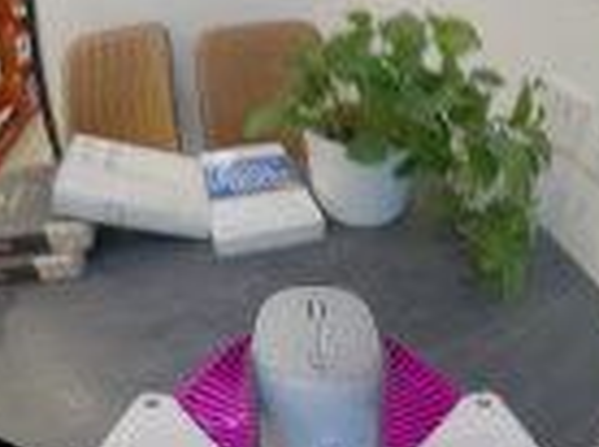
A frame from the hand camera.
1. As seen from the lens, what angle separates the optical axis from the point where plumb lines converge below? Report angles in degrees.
50°.
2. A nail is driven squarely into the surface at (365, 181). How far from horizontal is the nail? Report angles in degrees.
6°.
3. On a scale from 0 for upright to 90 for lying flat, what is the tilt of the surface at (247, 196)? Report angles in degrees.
89°.
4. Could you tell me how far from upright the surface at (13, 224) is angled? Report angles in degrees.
86°.
